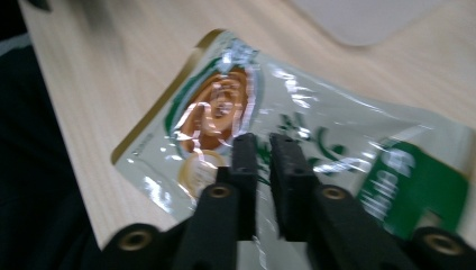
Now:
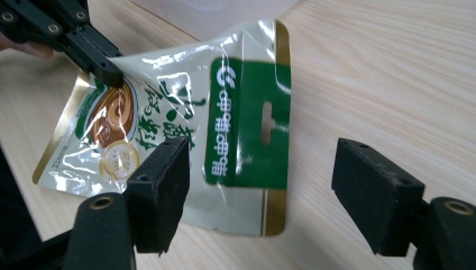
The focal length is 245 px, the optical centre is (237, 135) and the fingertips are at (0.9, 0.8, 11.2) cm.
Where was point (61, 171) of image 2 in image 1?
[139, 162]
